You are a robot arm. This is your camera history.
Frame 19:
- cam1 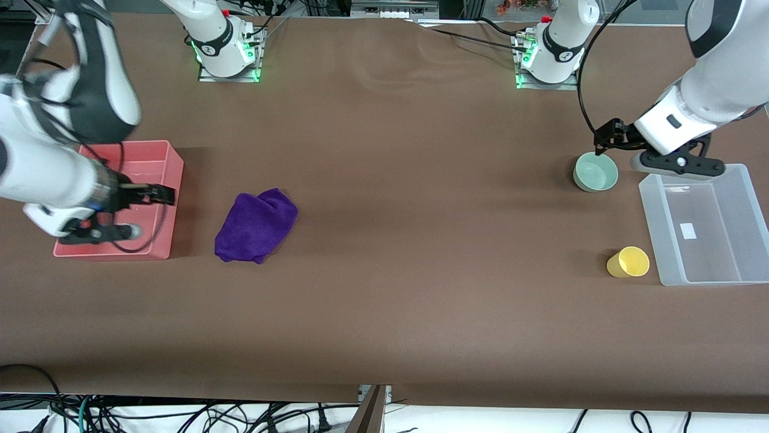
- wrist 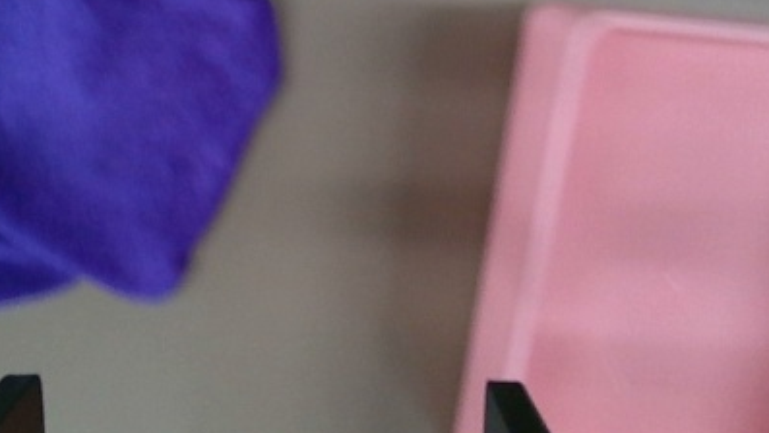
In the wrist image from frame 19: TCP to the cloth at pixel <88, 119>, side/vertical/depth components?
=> Left 10.7 cm, up 3.5 cm, forward 23.0 cm.
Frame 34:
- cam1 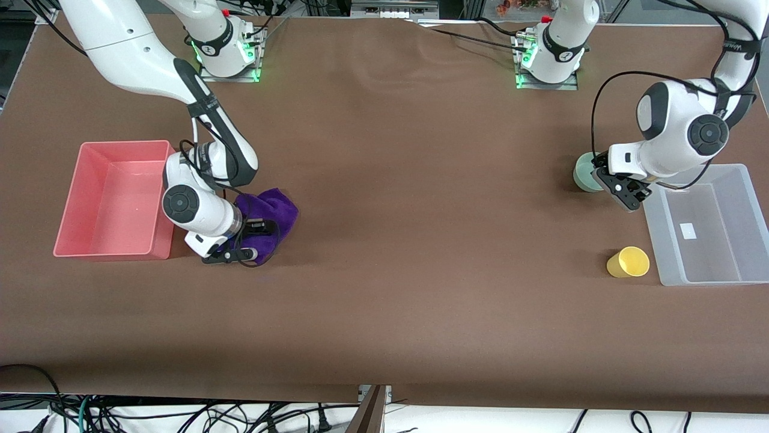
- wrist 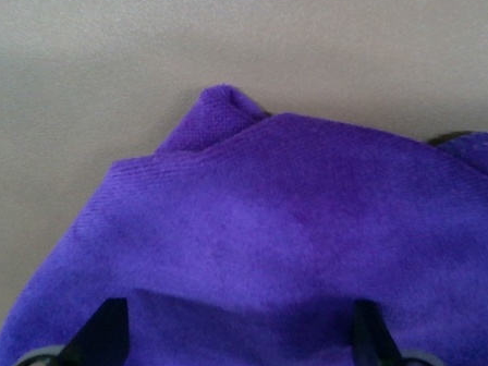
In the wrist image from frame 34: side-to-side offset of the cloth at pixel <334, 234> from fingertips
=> Right 3.0 cm.
